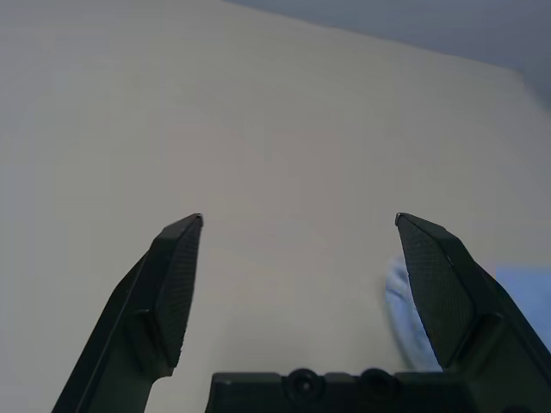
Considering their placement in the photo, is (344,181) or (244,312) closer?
(244,312)

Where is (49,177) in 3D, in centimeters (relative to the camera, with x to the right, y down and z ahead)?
(-17.5, -2.2, 26.5)

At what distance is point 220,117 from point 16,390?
26.2 centimetres

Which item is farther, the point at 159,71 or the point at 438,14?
the point at 438,14

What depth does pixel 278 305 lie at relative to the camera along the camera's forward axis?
0.758 feet

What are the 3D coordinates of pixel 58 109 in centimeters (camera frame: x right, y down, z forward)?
(-19.7, -8.9, 31.0)

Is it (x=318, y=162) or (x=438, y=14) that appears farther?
(x=438, y=14)

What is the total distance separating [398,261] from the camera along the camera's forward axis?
0.27m

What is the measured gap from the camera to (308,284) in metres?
0.24

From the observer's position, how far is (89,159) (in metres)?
0.28

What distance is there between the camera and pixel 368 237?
0.28 m

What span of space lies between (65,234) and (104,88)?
6.83 inches

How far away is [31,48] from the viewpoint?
0.36 m

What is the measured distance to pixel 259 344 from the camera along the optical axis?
214 millimetres

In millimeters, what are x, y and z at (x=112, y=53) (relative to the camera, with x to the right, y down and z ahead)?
(-178, -172, 378)

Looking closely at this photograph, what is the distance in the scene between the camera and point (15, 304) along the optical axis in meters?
0.20

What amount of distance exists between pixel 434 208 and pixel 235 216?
18.5 centimetres

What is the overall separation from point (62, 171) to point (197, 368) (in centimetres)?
18.9

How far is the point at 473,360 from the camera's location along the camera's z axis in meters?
0.08

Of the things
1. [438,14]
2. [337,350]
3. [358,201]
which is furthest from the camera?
[438,14]

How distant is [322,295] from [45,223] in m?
0.20

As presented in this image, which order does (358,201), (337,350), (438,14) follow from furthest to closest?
1. (438,14)
2. (358,201)
3. (337,350)

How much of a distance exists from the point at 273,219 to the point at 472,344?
0.657 feet
